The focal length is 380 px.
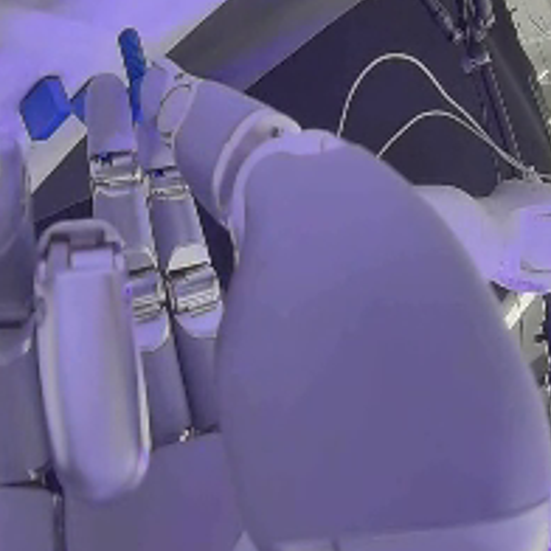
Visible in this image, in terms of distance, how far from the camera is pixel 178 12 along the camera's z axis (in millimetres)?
189

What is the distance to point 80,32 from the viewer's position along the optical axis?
13.8cm

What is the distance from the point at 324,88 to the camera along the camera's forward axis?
2.075 feet

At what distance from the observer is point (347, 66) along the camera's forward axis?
2.039 feet

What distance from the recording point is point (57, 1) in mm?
110

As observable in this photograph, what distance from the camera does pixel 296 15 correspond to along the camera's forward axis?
0.393 meters

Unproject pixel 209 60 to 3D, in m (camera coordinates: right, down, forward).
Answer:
(-0.063, -0.164, 0.334)

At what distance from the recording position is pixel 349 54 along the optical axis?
616mm

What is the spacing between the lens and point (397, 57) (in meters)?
0.628

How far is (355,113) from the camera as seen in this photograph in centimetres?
65.2

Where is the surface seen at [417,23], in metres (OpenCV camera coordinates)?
(0.266, -0.361, 0.602)
